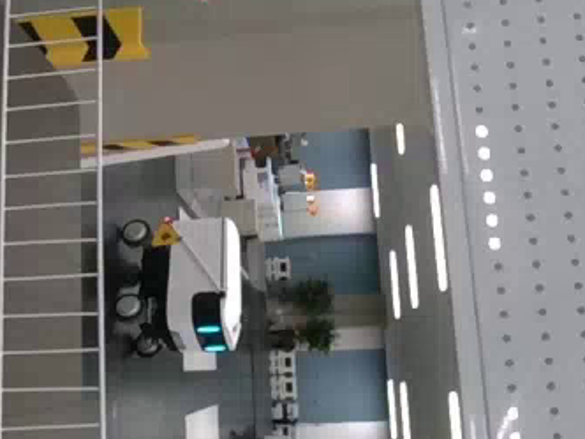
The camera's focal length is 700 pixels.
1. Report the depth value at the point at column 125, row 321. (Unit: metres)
4.02 metres.
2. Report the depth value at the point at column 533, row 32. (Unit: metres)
0.52 metres.
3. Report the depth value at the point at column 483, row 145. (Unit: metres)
0.50 metres.
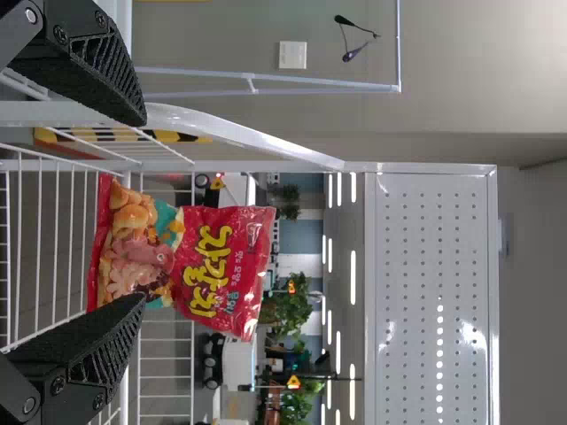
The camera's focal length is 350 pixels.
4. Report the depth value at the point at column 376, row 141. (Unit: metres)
1.63 metres.
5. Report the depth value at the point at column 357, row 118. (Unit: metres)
1.51 metres.
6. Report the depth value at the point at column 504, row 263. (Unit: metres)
2.36 metres.
